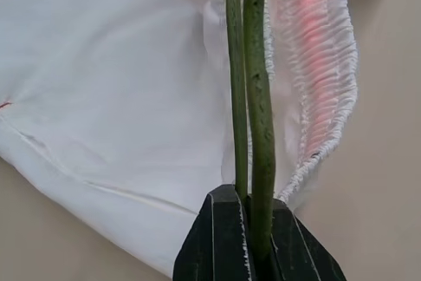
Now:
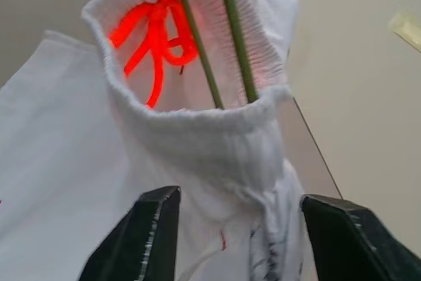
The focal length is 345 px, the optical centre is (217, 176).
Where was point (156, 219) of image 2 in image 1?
on the gripper
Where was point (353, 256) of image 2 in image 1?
on the gripper
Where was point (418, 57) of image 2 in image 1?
out of view
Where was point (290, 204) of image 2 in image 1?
moved
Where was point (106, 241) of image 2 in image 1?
on the gripper
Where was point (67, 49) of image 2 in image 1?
out of view
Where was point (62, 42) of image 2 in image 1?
out of view
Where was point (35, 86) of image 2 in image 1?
out of view
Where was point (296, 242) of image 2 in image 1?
moved
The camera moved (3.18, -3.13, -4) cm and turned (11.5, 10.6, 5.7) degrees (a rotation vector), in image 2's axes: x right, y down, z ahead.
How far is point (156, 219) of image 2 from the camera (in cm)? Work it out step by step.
Match in image 1: it moves with the camera, so can't triangulate
Depth ≈ 7.3 cm
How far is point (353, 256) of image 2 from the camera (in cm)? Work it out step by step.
Match in image 1: it moves with the camera, so can't triangulate
Depth ≈ 7.0 cm
